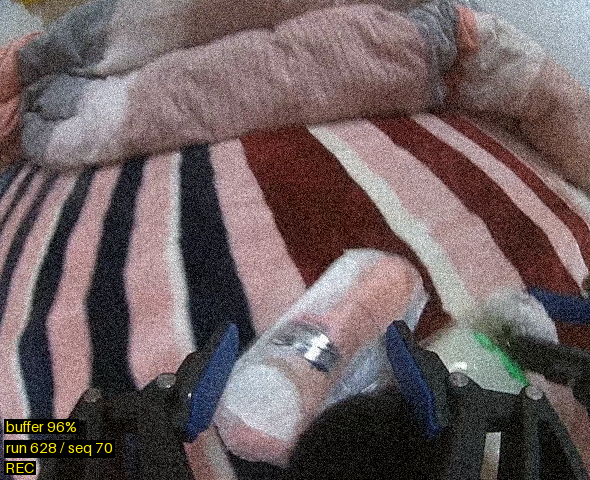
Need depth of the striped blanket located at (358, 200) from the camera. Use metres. about 0.204 metres
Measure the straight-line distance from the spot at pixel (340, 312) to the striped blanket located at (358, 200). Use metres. about 0.113 metres
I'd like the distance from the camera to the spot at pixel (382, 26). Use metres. about 0.255 metres
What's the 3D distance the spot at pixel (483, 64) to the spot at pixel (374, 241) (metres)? about 0.383 metres
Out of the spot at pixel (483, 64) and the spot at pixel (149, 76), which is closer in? the spot at pixel (149, 76)
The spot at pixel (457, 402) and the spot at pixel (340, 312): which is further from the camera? the spot at pixel (340, 312)
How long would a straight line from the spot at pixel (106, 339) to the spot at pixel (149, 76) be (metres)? about 0.277 metres
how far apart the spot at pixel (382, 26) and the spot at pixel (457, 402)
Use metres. about 0.374 metres
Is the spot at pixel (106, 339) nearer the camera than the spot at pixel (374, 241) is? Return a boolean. true
